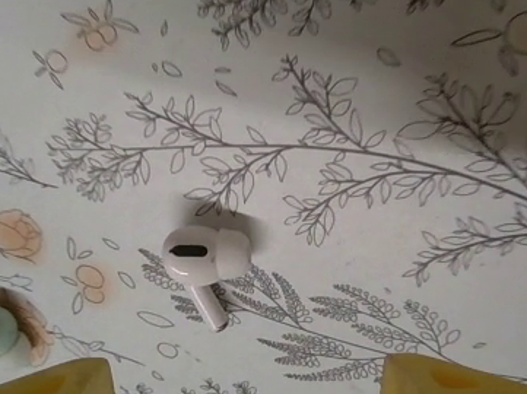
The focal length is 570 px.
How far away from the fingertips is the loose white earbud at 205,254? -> 5.0 cm
